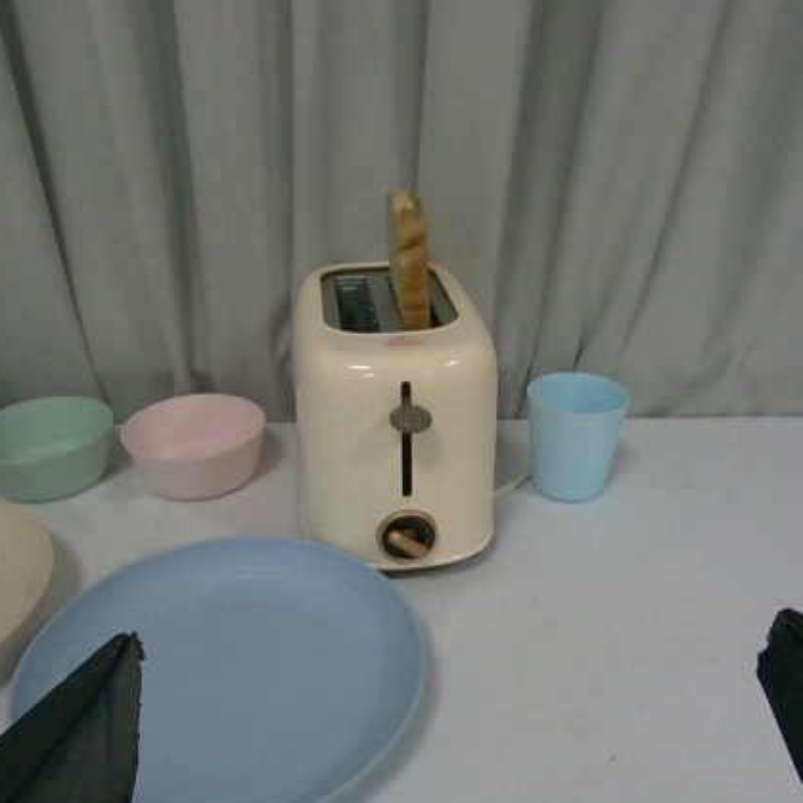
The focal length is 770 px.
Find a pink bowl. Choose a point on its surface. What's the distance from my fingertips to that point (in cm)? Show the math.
Where the fingertips would meet: pixel (419, 638), depth ≈ 10.0 cm
Pink bowl: pixel (202, 466), depth ≈ 59.6 cm
Ahead = object depth - fingertip depth = 59.6 - 10.0 = 49.6 cm
Right of the fingertips ≈ -13.0 cm
Down from the fingertips ≈ -2.3 cm
Straight-line distance = sqrt(ahead^2 + right^2 + down^2) = sqrt(49.6^2 + (-13.0)^2 + (-2.3)^2) = 51.3 cm
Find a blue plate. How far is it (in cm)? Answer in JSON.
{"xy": [284, 669], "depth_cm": 44.7}
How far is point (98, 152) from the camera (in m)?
0.58
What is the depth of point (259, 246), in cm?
60.6
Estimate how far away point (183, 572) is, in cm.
50.7
